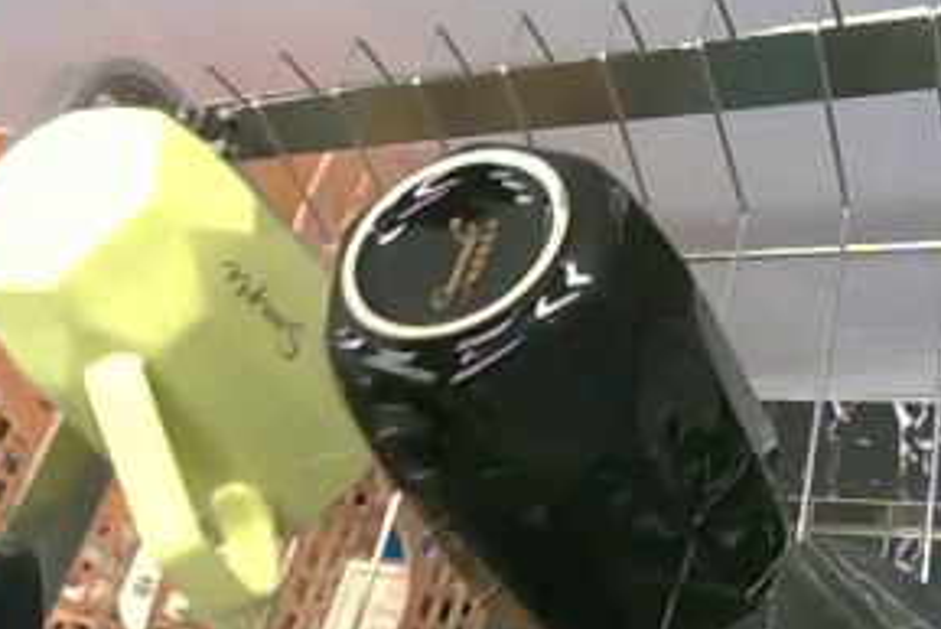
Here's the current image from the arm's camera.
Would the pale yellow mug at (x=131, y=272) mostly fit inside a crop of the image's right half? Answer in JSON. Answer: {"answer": "no"}
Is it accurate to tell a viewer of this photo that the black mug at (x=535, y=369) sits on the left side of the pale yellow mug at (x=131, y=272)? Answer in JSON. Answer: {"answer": "no"}
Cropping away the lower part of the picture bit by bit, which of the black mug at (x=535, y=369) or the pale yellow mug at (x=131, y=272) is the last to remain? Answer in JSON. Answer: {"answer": "the pale yellow mug"}
